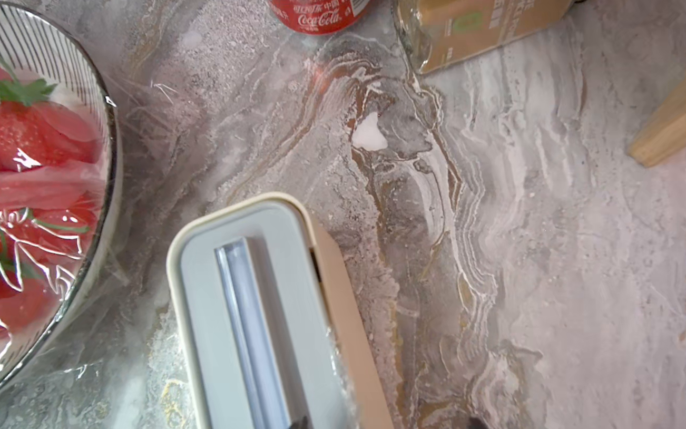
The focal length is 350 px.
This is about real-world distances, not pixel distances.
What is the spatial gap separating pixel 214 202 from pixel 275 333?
0.351 feet

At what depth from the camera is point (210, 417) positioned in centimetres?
11.4

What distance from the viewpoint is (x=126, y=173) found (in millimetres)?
218

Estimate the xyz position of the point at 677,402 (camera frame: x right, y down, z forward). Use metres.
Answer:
(0.145, 0.076, 0.134)

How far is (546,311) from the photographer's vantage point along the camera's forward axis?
15.4 cm

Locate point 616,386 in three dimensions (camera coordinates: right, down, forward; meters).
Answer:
(0.121, 0.071, 0.141)

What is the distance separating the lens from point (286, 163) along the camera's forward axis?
20.0cm

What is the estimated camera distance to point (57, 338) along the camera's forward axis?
20.0 centimetres

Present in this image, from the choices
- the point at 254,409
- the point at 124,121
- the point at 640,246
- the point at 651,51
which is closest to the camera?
the point at 254,409

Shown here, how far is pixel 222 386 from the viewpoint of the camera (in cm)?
11.5

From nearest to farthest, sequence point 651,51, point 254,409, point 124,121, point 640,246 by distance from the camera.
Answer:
1. point 254,409
2. point 640,246
3. point 651,51
4. point 124,121

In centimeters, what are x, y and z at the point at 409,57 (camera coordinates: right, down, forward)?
(3.7, -8.0, 19.7)

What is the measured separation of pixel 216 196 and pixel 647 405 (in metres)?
0.23

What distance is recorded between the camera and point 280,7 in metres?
0.20

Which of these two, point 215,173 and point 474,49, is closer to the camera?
point 474,49

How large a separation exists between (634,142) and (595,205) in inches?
1.33

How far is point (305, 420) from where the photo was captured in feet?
0.32

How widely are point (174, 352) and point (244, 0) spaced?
194mm

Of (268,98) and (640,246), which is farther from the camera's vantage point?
(268,98)

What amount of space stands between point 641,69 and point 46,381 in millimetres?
343

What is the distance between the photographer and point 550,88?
0.18 metres

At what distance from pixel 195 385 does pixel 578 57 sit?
226mm

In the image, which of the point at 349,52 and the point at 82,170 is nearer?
the point at 82,170
